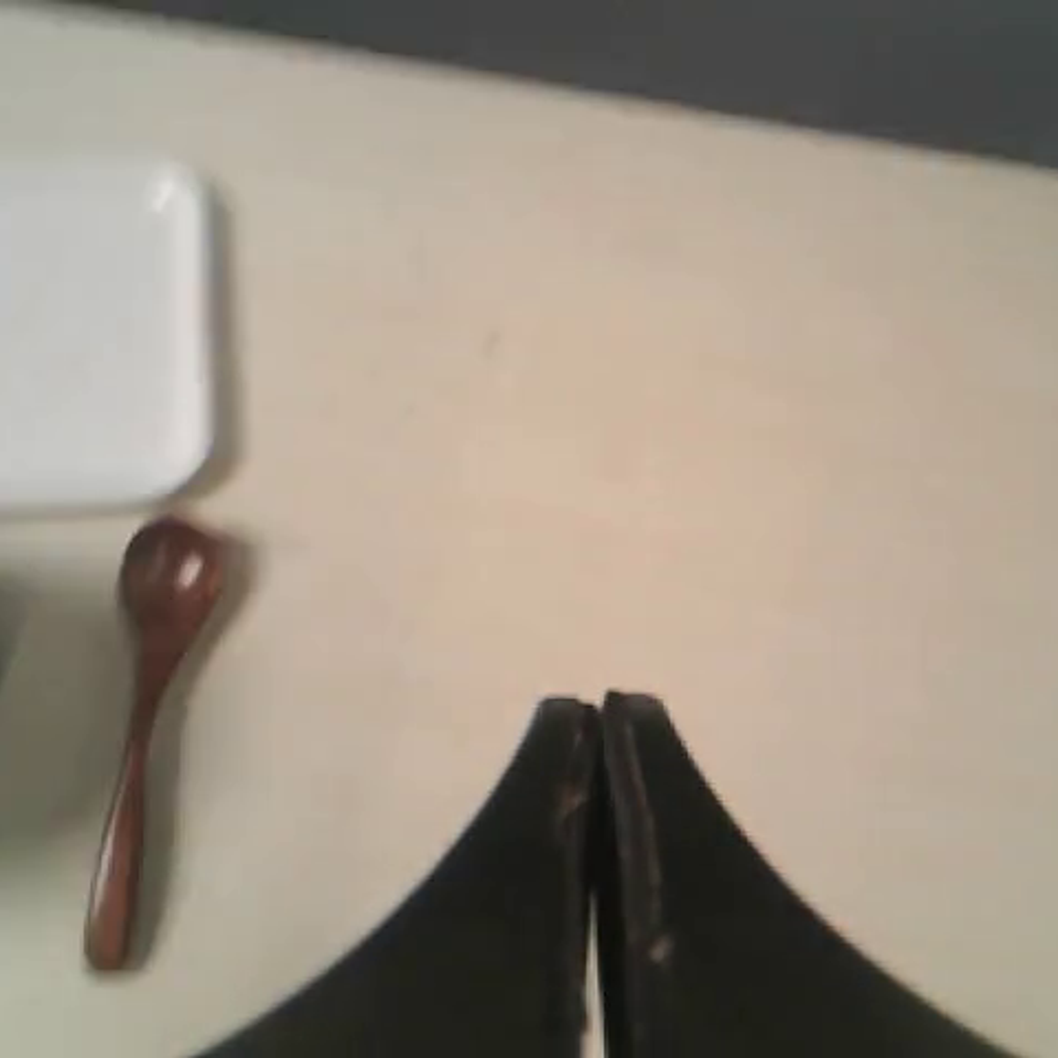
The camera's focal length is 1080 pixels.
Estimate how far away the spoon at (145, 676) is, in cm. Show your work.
Physical size ≈ 14.6 cm
Opposite edges: (88, 908), (184, 524)
Apparent size = √((184 − 88)² + (908 − 524)²) = 396 px
Depth = focal length × physical size ÷ apparent size = 1080 × 14.6 ÷ 396 = 39.8 cm
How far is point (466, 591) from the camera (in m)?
0.47
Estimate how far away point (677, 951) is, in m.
0.07
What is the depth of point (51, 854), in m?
0.40
